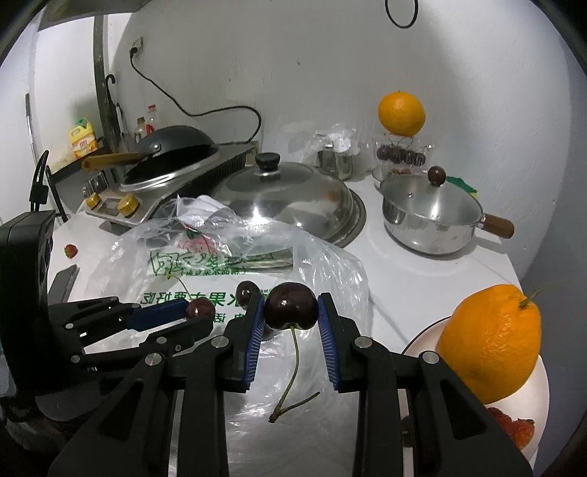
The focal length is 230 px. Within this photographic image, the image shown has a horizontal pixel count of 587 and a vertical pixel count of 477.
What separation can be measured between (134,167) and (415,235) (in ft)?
2.061

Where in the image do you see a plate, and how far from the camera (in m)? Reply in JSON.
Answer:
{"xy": [421, 339], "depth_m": 0.150}

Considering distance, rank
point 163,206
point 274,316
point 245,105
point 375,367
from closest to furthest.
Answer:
point 375,367, point 274,316, point 163,206, point 245,105

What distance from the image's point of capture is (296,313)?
110mm

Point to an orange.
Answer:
(490,343)

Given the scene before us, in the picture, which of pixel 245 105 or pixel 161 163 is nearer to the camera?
pixel 161 163

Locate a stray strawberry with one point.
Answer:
[70, 250]

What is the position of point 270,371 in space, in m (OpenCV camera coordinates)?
(-0.018, 0.115, 0.175)

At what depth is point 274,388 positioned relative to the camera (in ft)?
0.524

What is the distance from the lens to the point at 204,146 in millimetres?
551

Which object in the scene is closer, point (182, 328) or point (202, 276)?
point (182, 328)

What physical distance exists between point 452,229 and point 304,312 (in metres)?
0.231

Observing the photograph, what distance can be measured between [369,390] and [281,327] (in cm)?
6.6

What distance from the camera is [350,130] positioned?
43.1cm

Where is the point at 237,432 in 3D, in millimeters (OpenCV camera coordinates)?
(-42, 152, 128)

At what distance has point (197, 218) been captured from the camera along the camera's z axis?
0.269 m

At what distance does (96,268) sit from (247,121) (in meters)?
0.591

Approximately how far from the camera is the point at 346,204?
36.0 centimetres

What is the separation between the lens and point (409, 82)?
0.383m

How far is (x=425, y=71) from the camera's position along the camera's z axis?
347 millimetres
